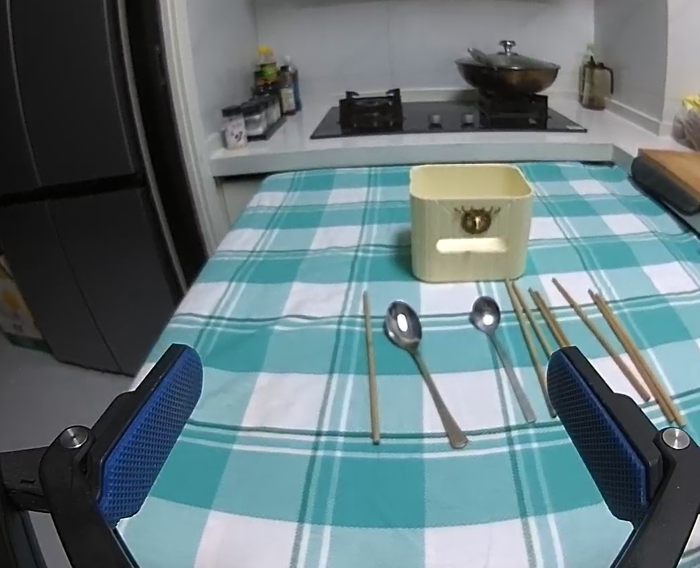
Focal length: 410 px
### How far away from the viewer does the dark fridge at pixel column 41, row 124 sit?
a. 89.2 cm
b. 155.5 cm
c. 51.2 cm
a

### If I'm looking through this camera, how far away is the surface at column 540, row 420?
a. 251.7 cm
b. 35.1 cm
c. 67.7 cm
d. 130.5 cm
b

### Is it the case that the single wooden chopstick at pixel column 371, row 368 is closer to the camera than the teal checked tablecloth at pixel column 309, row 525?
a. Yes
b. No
b

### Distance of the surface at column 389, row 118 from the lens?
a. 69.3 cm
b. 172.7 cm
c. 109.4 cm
c

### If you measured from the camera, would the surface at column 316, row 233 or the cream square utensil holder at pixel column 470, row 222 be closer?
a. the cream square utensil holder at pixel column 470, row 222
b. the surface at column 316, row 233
a

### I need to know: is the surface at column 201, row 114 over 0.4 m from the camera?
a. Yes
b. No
a

